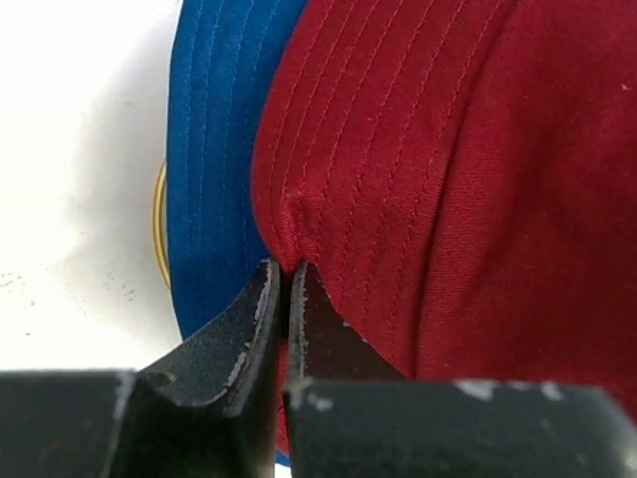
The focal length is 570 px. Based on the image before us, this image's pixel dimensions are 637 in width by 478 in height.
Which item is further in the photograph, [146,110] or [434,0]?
[146,110]

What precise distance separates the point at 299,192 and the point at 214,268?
1.40 inches

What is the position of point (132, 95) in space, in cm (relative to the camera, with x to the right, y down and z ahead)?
(-8.7, -6.7, 25.7)

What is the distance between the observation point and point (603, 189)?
0.407ft

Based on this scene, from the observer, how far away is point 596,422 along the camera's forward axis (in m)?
0.03

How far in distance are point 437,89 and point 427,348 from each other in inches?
2.50

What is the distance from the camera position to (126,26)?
0.26m

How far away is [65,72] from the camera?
236 millimetres

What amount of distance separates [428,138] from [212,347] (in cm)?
7.7

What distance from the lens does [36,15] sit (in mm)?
228

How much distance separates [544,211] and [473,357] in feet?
0.12

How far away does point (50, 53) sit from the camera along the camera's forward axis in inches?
9.14

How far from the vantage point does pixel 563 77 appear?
13.1 cm

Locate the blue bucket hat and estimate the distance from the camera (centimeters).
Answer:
(236, 72), 15.8 centimeters

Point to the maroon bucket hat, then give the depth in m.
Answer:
(501, 143), 0.135 m

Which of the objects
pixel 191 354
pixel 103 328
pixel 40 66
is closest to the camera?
pixel 191 354

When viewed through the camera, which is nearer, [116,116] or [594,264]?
[594,264]

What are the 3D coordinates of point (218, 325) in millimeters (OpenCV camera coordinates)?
(-17, 15, 98)

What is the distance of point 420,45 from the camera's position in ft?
0.46
